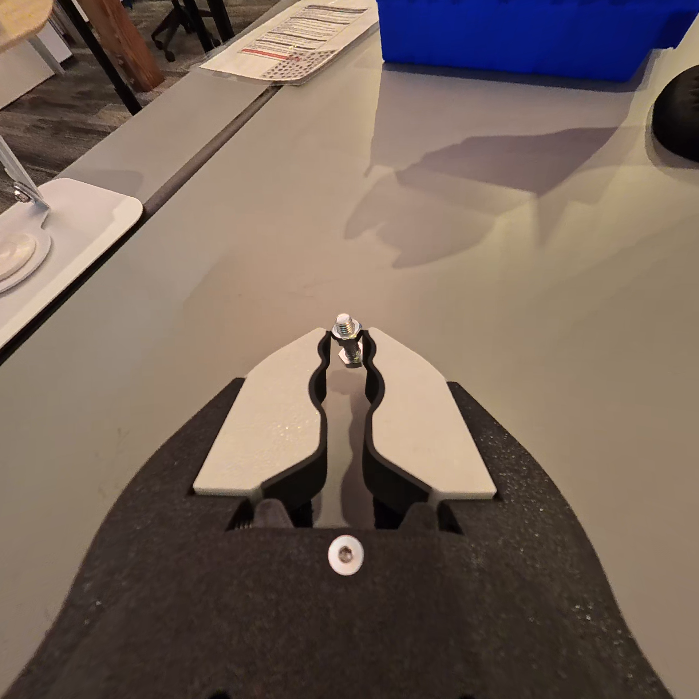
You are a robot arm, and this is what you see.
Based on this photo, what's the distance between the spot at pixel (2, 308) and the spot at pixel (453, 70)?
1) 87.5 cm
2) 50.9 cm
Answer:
2
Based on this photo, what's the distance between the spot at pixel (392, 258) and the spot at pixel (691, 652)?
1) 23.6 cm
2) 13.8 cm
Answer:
1
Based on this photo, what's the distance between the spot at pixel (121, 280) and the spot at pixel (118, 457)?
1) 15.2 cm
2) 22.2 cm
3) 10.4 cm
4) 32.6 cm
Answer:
1
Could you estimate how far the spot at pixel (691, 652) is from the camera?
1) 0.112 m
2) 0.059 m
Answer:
1
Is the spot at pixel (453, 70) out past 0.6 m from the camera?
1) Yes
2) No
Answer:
2
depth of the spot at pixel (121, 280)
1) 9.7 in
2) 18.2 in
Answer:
1
